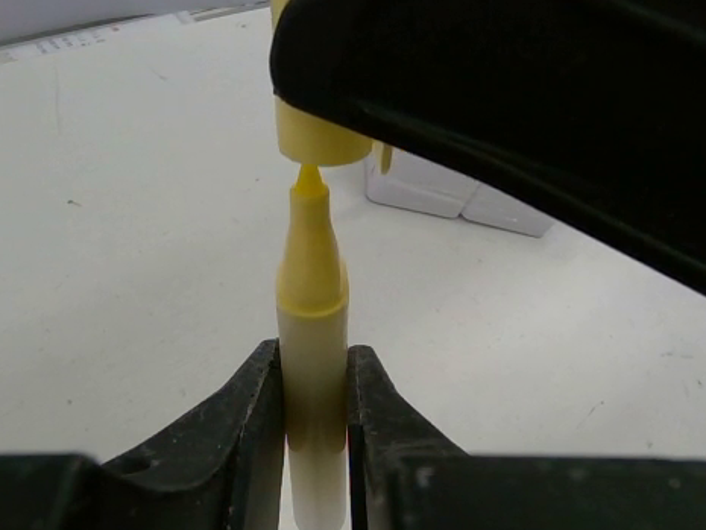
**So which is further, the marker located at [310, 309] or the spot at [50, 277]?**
the spot at [50, 277]

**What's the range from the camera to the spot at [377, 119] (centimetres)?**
roughly 7 cm

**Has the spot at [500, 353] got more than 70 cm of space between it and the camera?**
no

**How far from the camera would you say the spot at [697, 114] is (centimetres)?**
roughly 7 cm

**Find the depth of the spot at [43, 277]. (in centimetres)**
roughly 41 cm

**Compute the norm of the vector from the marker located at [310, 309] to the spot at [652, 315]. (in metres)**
roughly 0.55 m

